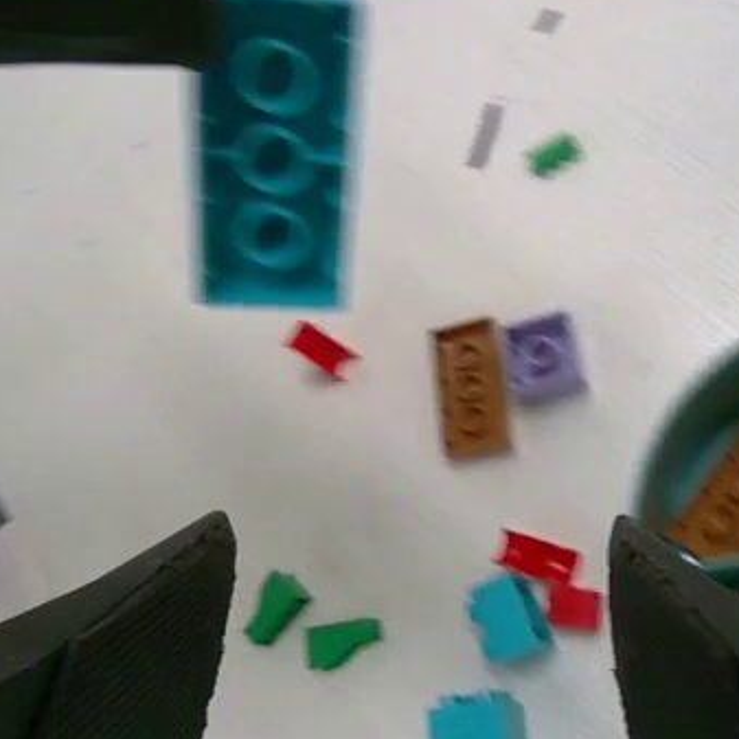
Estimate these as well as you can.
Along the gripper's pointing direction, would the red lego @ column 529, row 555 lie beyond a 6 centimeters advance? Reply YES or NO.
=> YES
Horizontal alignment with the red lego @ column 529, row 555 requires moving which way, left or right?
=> right
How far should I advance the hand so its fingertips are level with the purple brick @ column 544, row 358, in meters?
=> 0.193 meters
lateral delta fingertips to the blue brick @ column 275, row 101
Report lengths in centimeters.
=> 2.9 centimeters to the left
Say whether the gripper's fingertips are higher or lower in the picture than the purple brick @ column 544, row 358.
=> lower
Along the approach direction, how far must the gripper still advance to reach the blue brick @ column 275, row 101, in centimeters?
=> 7.3 centimeters
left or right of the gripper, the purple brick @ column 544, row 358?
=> right
